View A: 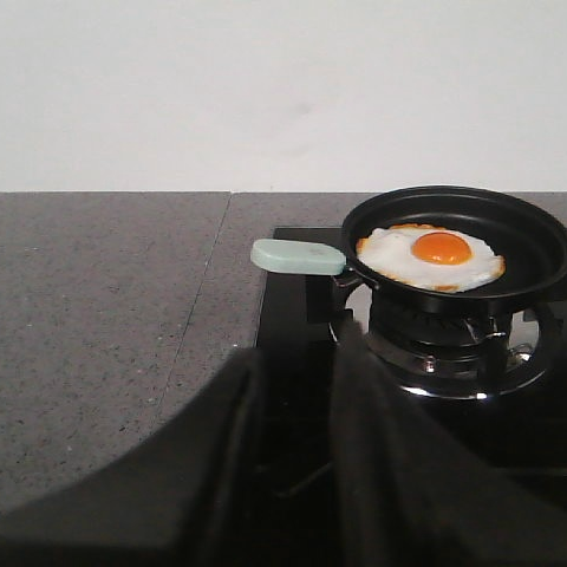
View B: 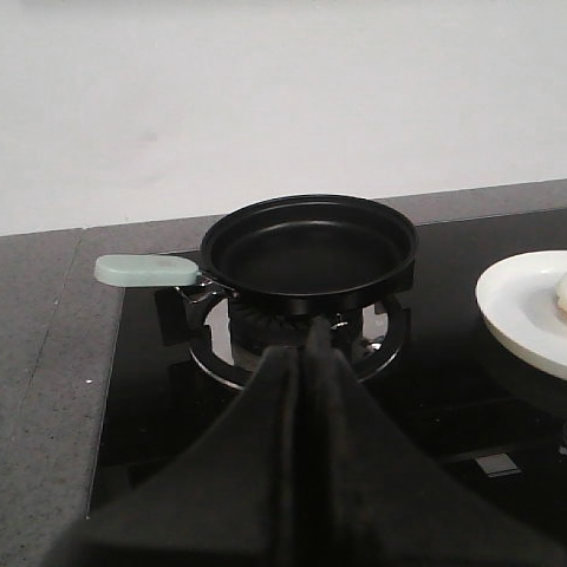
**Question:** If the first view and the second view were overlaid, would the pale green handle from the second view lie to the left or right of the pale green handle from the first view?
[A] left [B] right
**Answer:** [A]

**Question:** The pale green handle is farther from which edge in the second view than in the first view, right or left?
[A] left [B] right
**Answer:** [B]

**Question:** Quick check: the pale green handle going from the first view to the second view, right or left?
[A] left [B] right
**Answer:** [A]

